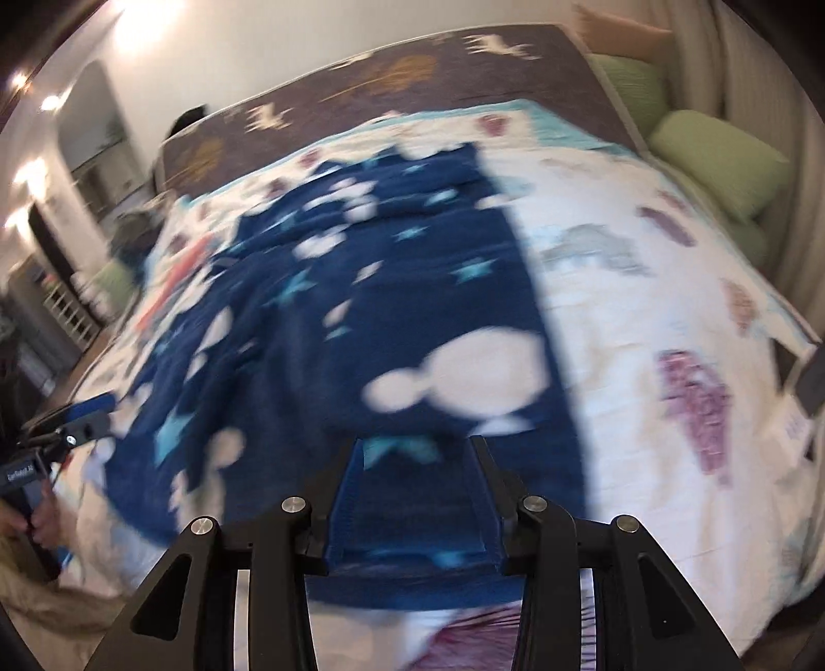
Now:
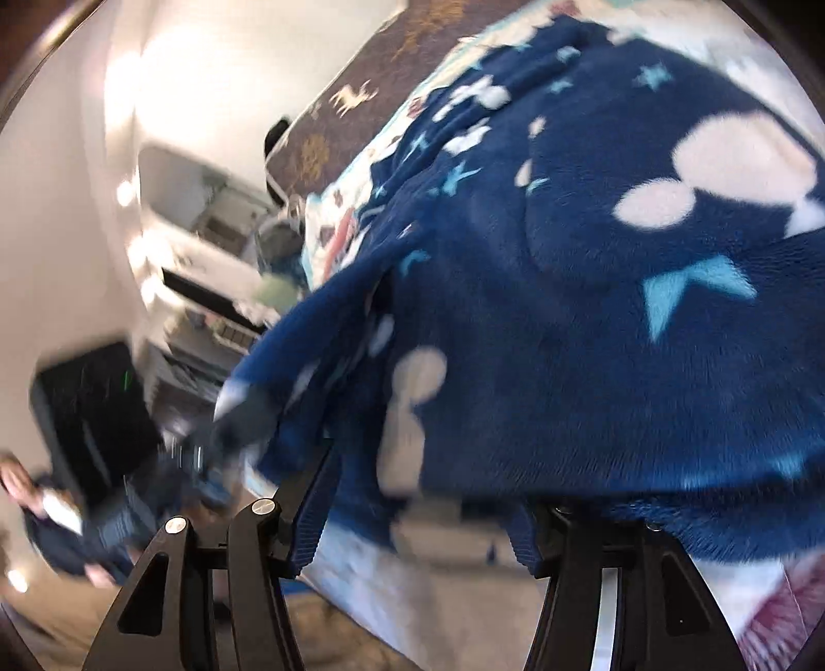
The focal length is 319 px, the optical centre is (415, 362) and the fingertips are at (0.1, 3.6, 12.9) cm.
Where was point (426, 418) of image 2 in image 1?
[227, 479]
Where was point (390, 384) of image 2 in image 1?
[206, 447]
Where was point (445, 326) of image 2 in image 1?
[250, 418]
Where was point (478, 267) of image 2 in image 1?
[280, 380]
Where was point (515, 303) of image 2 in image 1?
[295, 418]
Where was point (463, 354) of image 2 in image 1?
[257, 443]
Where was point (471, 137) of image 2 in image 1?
[324, 243]
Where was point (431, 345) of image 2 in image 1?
[238, 428]
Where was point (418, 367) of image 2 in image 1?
[226, 441]
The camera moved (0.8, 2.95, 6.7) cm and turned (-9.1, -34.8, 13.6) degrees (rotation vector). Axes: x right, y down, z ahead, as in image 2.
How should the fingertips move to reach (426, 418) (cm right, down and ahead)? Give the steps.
In image 1: (227, 479)
Lens distortion: too large to triangulate
Estimated depth ≈ 12.9 cm
Right of the camera = (x - centre x) × depth / focal length = (426 - 415) × 12.9 / 319 = 0.4 cm
Down from the camera = (y - centre y) × depth / focal length = (418 - 362) × 12.9 / 319 = 2.3 cm
Offset = (right, down, depth) - fingertips = (0.4, 2.3, 12.9) - (0.1, 3.6, 12.9) = (0.3, -1.3, 0.0) cm
Would closing now pinch that exact spot? maybe
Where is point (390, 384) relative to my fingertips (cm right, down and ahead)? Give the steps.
In image 1: (206, 447)
Lens distortion: too large to triangulate
Estimated depth ≈ 15.1 cm
Right of the camera = (x - centre x) × depth / focal length = (390 - 415) × 15.1 / 319 = -1.2 cm
Down from the camera = (y - centre y) × depth / focal length = (384 - 362) × 15.1 / 319 = 1.0 cm
Offset = (right, down, depth) - fingertips = (-1.2, 1.0, 15.1) - (0.1, 3.6, 12.9) = (-1.3, -2.6, 2.2) cm
Would closing now pinch that exact spot? no
